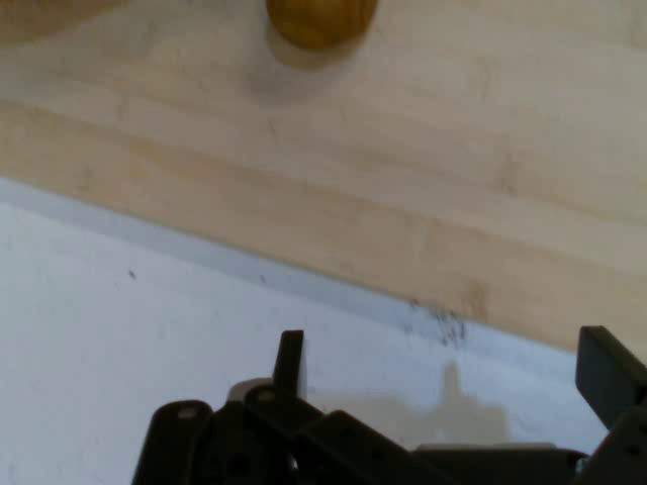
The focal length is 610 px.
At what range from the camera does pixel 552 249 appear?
312 mm

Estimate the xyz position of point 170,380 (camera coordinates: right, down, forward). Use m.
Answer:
(-0.082, 0.074, 0.328)

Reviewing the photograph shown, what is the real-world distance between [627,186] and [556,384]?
0.107 m

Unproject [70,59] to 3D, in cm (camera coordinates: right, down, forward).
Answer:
(-15.6, -11.2, 37.9)

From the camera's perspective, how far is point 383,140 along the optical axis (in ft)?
1.108

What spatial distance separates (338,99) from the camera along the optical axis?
347 mm

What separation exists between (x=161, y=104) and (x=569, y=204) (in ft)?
0.772

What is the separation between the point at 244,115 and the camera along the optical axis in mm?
354

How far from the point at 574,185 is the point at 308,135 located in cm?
14.4

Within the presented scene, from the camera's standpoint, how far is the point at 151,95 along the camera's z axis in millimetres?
366

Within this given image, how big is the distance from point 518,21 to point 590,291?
15.3cm

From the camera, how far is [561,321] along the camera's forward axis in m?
0.304

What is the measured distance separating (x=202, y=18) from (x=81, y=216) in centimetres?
13.9

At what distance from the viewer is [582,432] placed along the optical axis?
0.290 m

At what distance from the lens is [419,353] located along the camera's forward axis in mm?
311

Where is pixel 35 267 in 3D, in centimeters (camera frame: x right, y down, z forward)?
(-16.6, 1.5, 35.5)

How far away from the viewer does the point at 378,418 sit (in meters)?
0.307

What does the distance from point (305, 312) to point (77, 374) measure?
131 mm
